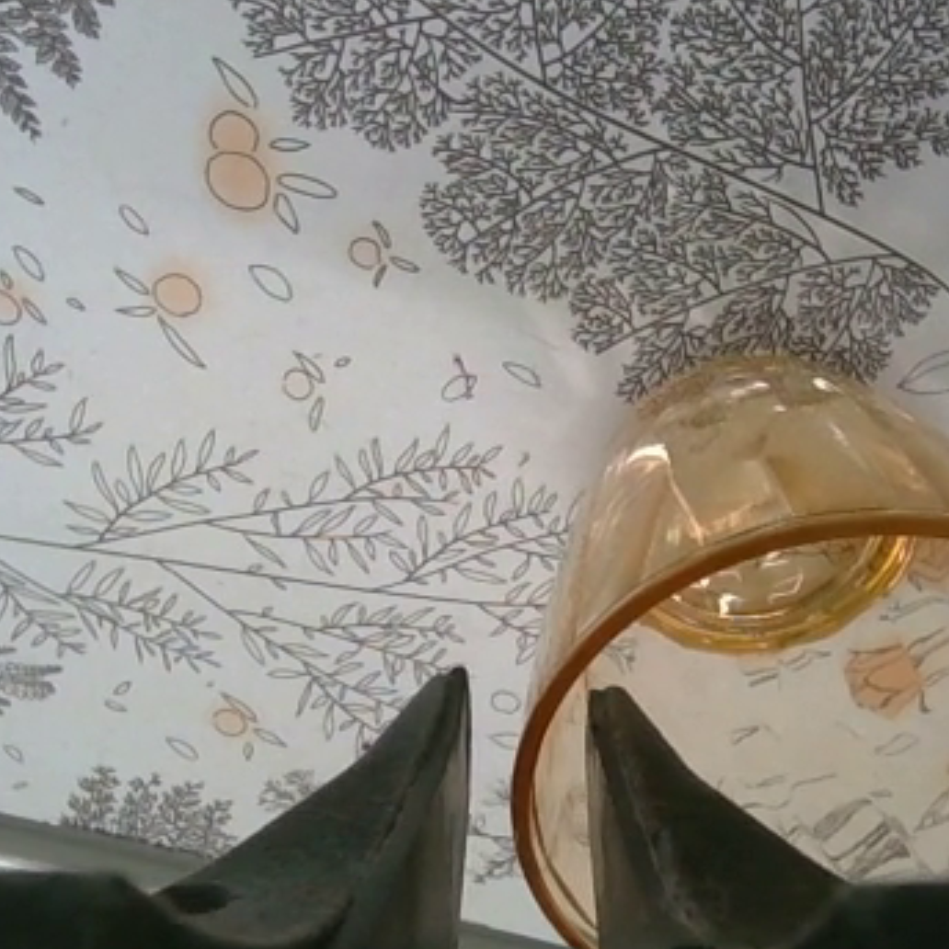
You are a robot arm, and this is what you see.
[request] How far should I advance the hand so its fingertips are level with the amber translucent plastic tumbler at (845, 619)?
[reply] 5.6 centimeters
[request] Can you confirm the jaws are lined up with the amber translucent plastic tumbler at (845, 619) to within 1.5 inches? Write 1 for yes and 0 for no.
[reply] 0
